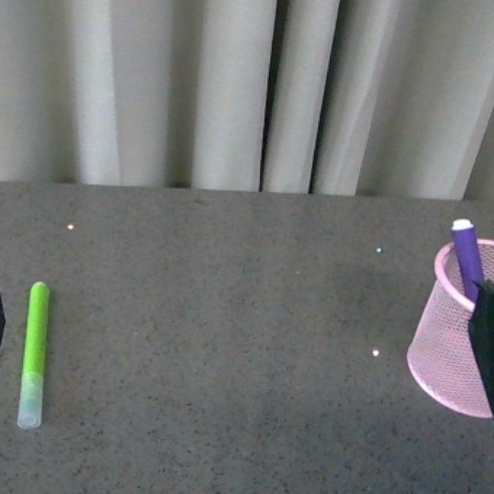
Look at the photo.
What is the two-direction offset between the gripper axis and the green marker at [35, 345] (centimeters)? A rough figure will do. left by 12, down by 26
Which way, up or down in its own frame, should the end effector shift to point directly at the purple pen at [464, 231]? down
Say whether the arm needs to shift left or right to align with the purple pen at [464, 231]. right
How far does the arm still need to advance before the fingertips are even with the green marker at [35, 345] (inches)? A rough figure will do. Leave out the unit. 9
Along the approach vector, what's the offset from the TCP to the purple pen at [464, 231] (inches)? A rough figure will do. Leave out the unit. 10
